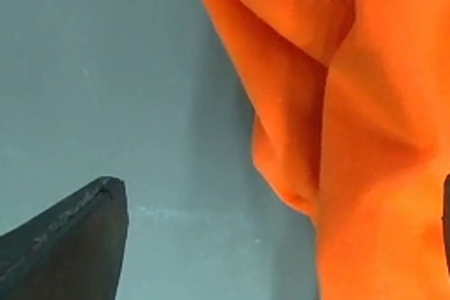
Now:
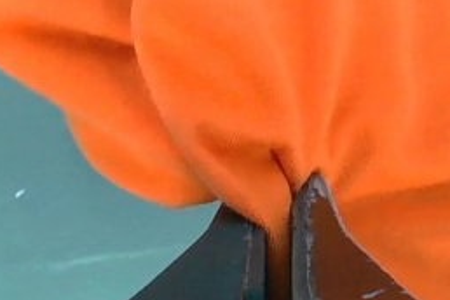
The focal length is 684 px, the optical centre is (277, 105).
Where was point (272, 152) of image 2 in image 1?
moved
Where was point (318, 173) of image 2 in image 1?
moved
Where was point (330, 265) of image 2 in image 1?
on the gripper
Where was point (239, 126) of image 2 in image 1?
moved
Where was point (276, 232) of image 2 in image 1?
on the gripper
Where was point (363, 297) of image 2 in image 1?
on the gripper
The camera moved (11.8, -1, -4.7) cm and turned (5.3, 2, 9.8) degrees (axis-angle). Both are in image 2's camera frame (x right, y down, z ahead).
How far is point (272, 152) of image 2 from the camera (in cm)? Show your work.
Match in image 1: it moved, so can't triangulate
Estimated depth ≈ 13.3 cm
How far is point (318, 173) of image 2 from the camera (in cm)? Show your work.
Match in image 1: it moved, so can't triangulate
Estimated depth ≈ 13.8 cm
